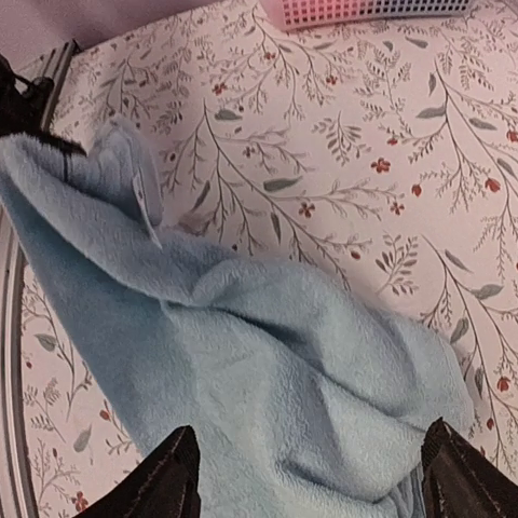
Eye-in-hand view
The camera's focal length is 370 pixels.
1. how much do we shift the wrist sideways to center the fingers on the floral cloth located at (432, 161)
Report lengths in inches. Reply in plain English.
That's 4.5 inches right.
2. Where's the white basket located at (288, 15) relative to the claw, left or right? Reply in plain English.
Confirmed: left.
3. Work out how far the gripper fingertips are from the pale blue towel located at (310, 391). Report lengths in inches. Reply in plain English.
Approximately 5.0 inches.
4. Distance the end effector must still advance to draw level with the white basket? Report lengths in inches. Reply in plain English.
Around 15.9 inches forward.
5. Given the wrist camera frame, should the end effector be moved up or down to point directly at the white basket? Reply in plain English.
That's a move up.
